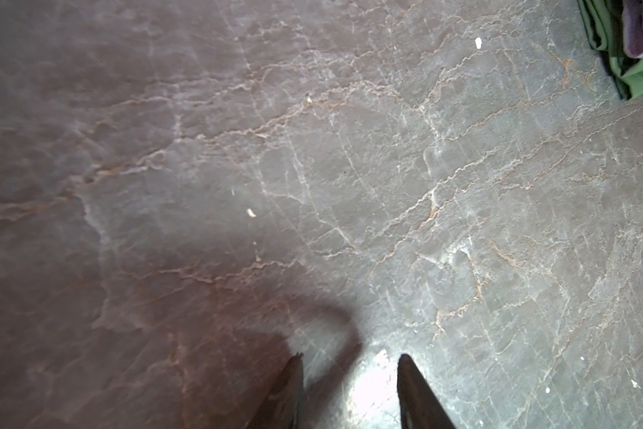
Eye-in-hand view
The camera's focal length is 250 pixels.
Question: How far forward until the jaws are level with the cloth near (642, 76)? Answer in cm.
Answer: 18.5 cm.

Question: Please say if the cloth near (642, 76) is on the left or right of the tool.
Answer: Right.

